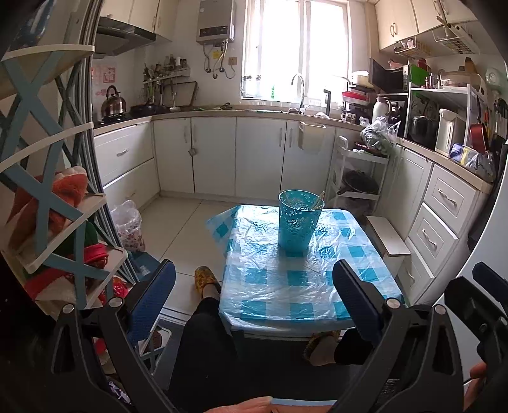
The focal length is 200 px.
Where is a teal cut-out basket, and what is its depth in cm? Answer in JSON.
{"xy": [297, 221], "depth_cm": 53.6}
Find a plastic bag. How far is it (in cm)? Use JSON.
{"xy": [126, 215], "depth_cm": 97.7}
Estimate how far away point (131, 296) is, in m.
0.07
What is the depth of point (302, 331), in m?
0.38
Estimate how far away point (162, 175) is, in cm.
167.7
